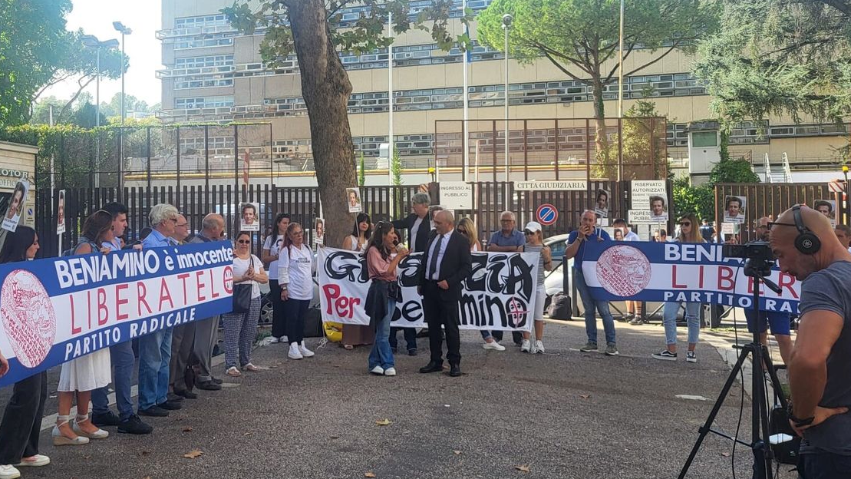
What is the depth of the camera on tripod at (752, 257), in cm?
405.1
